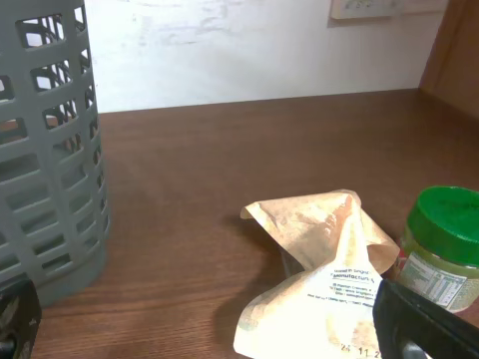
Query: How far do the fingertips need to slide left or right to match up with the container located at (x=464, y=234)?
Result: right by 17.2 centimeters
Query: By how much should the gripper move forward to bring its tips level with the container located at (x=464, y=234)?
Result: 11.2 centimeters
